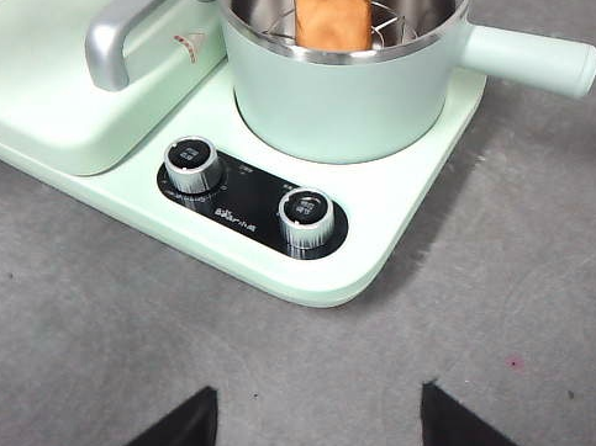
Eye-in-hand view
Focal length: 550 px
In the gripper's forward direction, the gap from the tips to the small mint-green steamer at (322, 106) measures 24.2 centimetres.
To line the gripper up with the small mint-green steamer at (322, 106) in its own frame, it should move 0.3 centimetres right and 4.3 centimetres up.
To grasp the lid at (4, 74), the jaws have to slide left.
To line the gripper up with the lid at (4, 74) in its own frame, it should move 21.0 centimetres left and 5.9 centimetres up.
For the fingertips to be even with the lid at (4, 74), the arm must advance 29.2 centimetres.
